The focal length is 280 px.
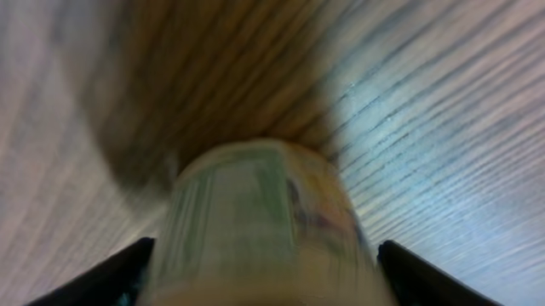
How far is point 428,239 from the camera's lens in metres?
0.141

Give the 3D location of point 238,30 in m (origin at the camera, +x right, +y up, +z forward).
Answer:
(-0.009, 0.033, 0.075)

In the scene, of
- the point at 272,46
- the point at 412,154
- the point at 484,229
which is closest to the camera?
the point at 272,46

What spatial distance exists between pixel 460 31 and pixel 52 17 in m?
0.112

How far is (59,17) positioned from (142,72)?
23 millimetres

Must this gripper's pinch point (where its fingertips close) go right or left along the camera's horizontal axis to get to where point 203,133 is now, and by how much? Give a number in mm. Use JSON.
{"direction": "left", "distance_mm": 23}

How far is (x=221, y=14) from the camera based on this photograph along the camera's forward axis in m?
0.073

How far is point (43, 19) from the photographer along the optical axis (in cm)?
7.1

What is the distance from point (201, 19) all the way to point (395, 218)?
11.5 centimetres

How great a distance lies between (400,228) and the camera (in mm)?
133

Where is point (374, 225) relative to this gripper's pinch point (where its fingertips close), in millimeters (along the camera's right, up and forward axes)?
(50, 0, 36)

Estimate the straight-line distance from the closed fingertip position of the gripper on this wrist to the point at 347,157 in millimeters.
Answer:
45

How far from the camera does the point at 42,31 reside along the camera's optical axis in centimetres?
7.2

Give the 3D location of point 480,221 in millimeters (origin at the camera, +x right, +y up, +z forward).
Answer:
(104, -35, 135)

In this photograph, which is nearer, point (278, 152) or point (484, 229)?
point (278, 152)

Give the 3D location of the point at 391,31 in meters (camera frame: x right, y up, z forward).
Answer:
(0.035, 0.035, 0.079)

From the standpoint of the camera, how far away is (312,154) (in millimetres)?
101

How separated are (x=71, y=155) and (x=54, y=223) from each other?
41 mm

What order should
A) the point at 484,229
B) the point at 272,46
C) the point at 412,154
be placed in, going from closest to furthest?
the point at 272,46 < the point at 412,154 < the point at 484,229

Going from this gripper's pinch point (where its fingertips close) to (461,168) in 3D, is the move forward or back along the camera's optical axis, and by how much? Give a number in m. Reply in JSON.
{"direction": "forward", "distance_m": 0.018}

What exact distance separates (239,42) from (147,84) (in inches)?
1.20

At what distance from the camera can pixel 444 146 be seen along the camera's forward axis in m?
0.105

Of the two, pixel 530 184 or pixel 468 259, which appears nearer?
pixel 530 184

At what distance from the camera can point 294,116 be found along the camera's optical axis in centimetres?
9.3

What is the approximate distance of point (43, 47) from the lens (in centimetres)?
7.5

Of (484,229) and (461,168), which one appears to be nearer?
(461,168)
